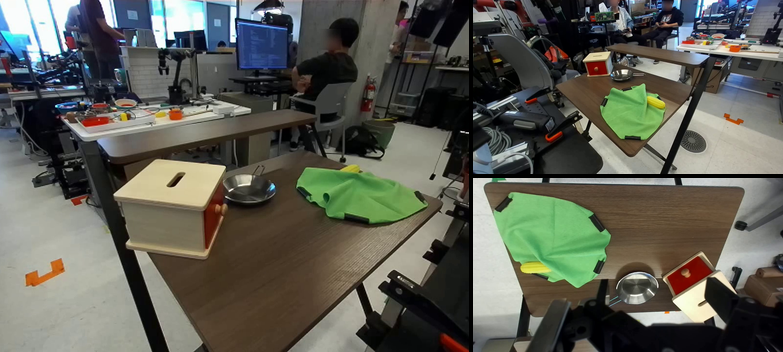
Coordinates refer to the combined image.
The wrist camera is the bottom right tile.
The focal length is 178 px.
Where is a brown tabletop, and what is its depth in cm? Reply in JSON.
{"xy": [667, 223], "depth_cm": 46.9}
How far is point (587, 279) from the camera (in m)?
0.551
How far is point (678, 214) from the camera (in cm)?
45.7
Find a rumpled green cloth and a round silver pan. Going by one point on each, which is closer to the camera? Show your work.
Rumpled green cloth: pixel (562, 236), depth: about 46.1 cm
Round silver pan: pixel (637, 287), depth: about 59.7 cm
Depths: 46.1 < 59.7
Closer: rumpled green cloth
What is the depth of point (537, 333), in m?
0.087
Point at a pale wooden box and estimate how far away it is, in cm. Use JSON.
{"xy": [697, 290], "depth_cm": 45.9}
